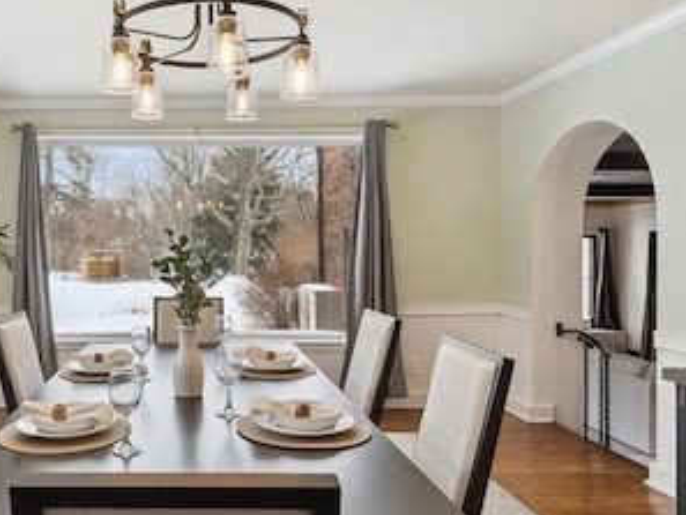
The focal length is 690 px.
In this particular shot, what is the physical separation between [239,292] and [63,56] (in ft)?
7.56

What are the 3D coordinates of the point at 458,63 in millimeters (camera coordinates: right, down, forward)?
(675, -1220, 4626)

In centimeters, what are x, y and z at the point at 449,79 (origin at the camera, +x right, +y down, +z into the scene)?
(68, -122, 505)

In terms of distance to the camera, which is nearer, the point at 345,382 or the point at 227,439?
the point at 227,439

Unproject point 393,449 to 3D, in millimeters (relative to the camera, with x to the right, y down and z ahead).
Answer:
(111, 485, 1837)

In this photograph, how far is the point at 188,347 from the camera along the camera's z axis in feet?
7.66

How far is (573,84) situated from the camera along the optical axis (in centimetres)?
472

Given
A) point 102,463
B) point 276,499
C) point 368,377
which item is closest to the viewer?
point 276,499

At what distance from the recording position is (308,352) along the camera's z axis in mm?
5357

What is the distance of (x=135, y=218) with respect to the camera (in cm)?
527

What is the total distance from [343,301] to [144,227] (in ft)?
5.48

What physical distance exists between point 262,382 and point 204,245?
9.58 feet

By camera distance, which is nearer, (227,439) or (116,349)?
(227,439)

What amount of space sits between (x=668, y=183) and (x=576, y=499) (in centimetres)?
164

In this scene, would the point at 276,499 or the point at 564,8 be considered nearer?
the point at 276,499

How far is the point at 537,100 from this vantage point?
5.16m

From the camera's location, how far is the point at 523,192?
5.32m

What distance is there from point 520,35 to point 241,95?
2.02m

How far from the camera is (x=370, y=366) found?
9.20ft

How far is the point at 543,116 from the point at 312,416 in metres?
3.70

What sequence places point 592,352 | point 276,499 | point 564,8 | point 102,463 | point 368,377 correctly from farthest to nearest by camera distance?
point 592,352 > point 564,8 > point 368,377 > point 102,463 > point 276,499

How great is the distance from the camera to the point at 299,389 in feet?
8.14

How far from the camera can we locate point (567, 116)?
15.7 ft
